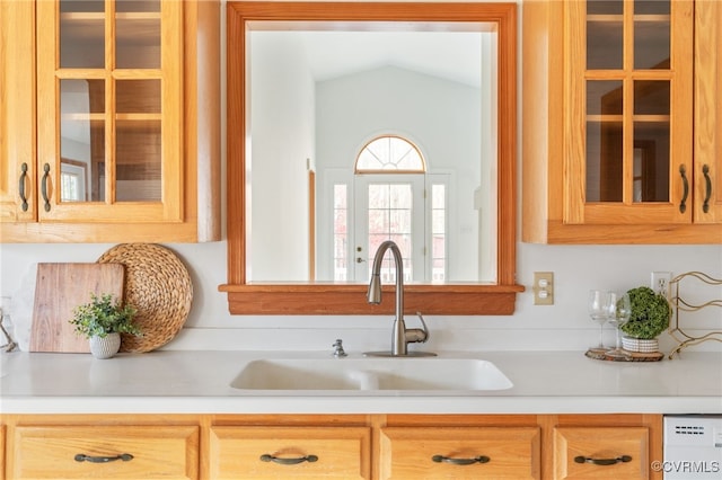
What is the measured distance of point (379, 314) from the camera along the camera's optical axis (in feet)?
6.68

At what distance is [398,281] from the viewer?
1854 millimetres

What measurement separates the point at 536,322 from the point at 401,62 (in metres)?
5.53

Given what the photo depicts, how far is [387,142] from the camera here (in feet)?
24.8

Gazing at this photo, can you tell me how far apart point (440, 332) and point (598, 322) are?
0.51 meters

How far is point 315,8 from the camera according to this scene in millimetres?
2037

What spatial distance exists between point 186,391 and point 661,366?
133 cm

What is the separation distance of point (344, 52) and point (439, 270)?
9.35 ft

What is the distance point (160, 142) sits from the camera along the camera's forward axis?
5.63 feet

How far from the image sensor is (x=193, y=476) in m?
1.47

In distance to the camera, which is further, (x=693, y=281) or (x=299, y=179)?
(x=299, y=179)

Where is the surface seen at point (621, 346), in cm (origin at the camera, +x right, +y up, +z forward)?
(83, -34, 197)

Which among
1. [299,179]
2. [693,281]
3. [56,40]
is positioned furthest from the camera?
[299,179]

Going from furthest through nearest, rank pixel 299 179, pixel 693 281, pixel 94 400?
pixel 299 179, pixel 693 281, pixel 94 400

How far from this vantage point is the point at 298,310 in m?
2.03

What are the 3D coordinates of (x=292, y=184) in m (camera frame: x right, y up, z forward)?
(-0.51, 0.42, 4.62)

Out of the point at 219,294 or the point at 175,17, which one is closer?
the point at 175,17

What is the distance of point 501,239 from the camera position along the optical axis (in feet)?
6.67

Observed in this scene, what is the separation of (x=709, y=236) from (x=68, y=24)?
188 cm

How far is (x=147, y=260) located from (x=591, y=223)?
1.38 meters

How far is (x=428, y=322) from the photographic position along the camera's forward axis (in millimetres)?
2039

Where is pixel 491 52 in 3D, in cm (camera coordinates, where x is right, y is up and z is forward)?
(46, 66, 218)

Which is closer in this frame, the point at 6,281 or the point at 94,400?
the point at 94,400
